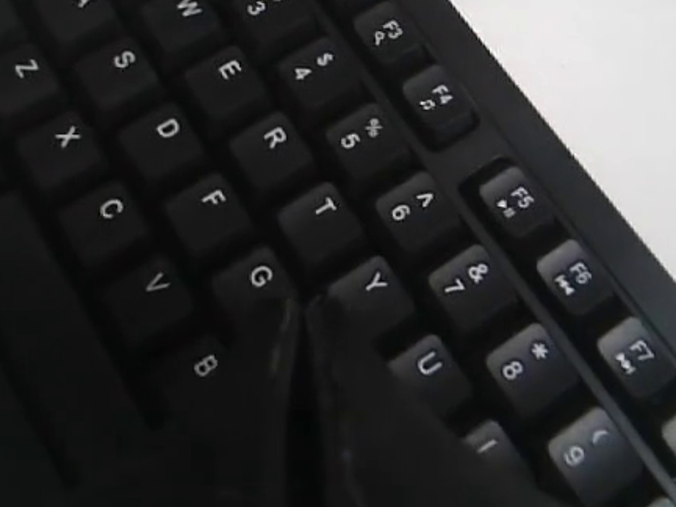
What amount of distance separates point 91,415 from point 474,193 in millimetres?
90

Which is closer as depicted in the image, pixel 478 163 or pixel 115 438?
pixel 115 438

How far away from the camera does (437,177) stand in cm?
17.0

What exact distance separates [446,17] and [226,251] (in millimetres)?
76

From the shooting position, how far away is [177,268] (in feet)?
0.52

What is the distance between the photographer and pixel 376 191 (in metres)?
0.17

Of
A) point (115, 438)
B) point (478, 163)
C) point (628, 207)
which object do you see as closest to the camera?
point (115, 438)

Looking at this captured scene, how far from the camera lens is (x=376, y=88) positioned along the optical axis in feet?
0.57

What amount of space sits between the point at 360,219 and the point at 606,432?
2.47 inches

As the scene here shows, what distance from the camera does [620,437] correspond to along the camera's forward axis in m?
0.16

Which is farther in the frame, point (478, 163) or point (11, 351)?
point (478, 163)

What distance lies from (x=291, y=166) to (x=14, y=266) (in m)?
0.06

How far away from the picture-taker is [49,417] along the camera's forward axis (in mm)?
150

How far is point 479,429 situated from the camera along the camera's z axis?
6.09 inches

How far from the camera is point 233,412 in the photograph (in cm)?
8.2

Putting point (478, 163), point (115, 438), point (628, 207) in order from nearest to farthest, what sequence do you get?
1. point (115, 438)
2. point (478, 163)
3. point (628, 207)

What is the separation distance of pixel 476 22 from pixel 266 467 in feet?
0.54

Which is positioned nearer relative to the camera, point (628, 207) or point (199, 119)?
point (199, 119)

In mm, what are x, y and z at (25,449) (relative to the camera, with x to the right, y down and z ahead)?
(-60, 37, 150)

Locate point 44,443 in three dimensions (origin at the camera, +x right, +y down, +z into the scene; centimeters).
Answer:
(-5.6, 3.6, 15.0)

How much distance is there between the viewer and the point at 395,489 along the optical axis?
6.7 centimetres

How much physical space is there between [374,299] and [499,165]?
0.04 m

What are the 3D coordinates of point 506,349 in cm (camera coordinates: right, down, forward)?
(3.3, 1.9, 15.9)
